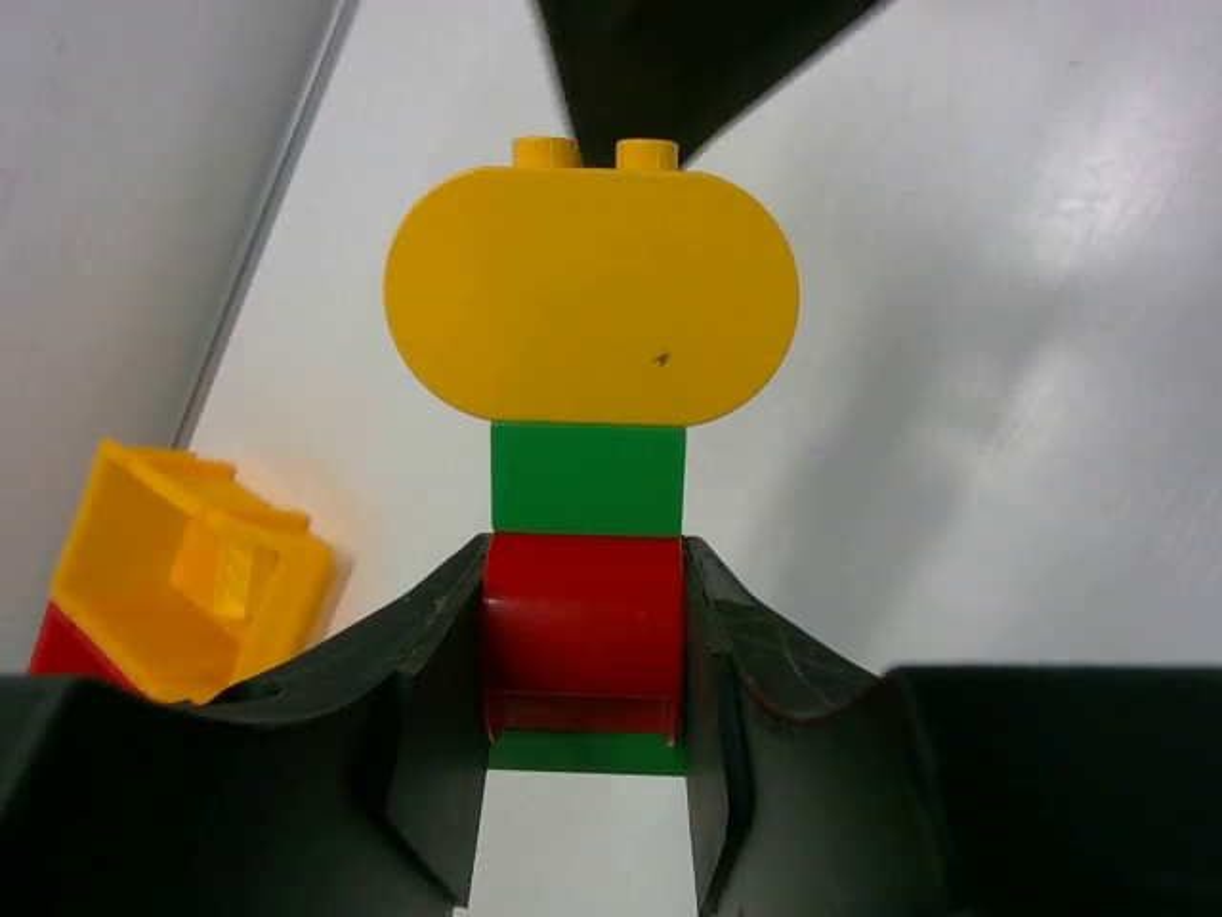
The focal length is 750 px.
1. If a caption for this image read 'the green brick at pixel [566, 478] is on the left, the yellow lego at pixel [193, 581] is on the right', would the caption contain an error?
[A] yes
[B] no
A
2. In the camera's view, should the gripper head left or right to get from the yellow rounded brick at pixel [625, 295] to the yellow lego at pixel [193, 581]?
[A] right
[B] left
B
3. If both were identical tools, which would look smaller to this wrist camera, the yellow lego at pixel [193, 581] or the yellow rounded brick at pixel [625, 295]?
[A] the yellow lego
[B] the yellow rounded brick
A
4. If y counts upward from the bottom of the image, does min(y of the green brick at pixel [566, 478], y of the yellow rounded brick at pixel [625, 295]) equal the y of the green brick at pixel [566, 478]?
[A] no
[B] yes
B
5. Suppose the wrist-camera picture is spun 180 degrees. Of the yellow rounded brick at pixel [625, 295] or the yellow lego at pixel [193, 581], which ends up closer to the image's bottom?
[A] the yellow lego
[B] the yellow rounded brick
B
